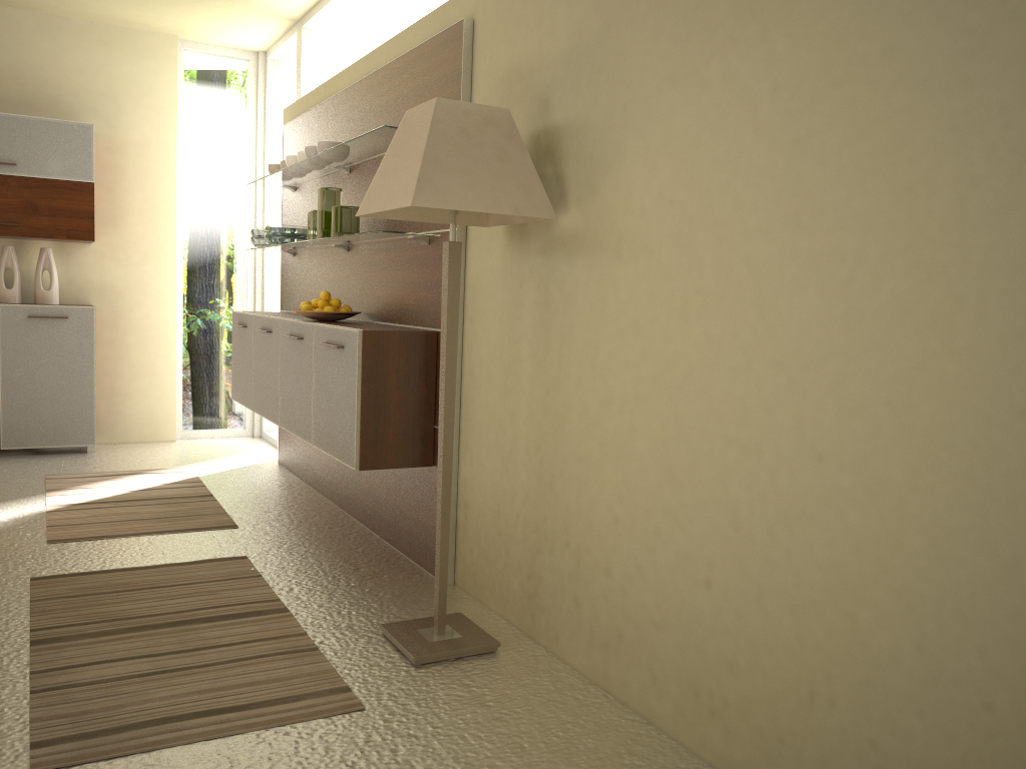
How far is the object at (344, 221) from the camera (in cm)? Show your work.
Edge pixels: (341, 205), (341, 235)
Actual span: about 14.6 cm
Span in the image = 235 - 205 = 30 px
Focal length: about 890 px
Depth = focal length * actual span / span in the image = 890 * 14.6 / 30 = 433.1 cm
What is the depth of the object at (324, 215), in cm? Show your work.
Edge pixels: (329, 187), (327, 237)
Actual span: about 25.0 cm
Span in the image = sqrt((329 - 327)^2 + (237 - 187)^2) = 50 px
Depth = focal length * actual span / span in the image = 890 * 25.0 / 50 = 445.0 cm
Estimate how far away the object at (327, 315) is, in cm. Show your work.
Edge pixels: (294, 310), (359, 313)
Actual span: about 32.7 cm
Span in the image = sqrt((359 - 294)^2 + (313 - 310)^2) = 65 px
Depth = focal length * actual span / span in the image = 890 * 32.7 / 65 = 447.7 cm
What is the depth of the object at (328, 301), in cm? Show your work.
Edge pixels: (299, 306), (351, 308)
Actual span: about 25.8 cm
Span in the image = sqrt((351 - 299)^2 + (308 - 306)^2) = 52 px
Depth = focal length * actual span / span in the image = 890 * 25.8 / 52 = 441.6 cm
